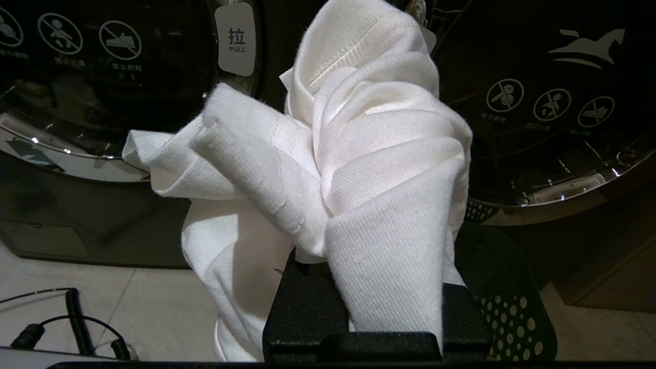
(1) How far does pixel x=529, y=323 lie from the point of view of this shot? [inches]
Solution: The camera is 21 in from pixel x=529, y=323.
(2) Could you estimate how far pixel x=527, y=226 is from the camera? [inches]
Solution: Estimated at 26 in.
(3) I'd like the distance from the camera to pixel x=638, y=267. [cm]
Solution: About 76 cm.
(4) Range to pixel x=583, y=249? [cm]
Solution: I'd estimate 76 cm.
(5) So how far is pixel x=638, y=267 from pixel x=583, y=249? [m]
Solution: Close to 0.13 m.
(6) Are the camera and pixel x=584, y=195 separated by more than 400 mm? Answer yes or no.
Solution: yes
